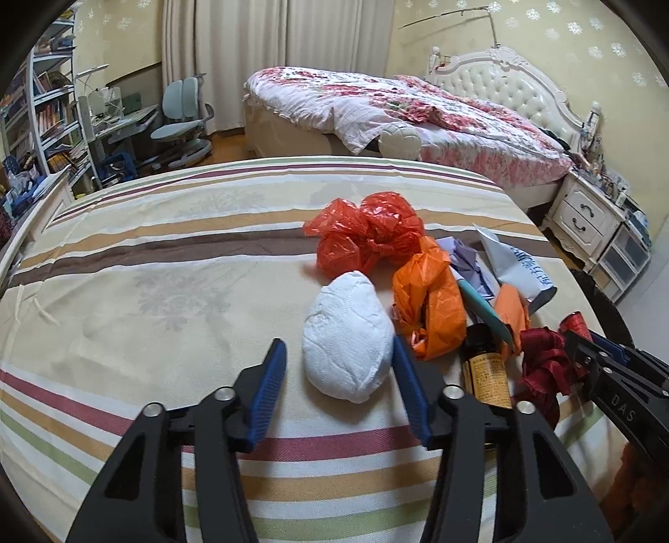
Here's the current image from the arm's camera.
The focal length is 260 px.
Where in the image do you see a red bag, and how far from the camera (in inches)? (368, 238), 6.1 inches
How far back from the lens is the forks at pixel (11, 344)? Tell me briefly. The camera can't see the forks from here.
Find an orange bag. Give the pixel, then the depth in inches. (431, 305), 4.7 inches
distance camera the brown bottle
Use a full sentence. From where the picture was taken, the brown bottle is about 4.2 inches away.
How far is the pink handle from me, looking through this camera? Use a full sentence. I'd need a view that shows the pink handle, and this one doesn't.
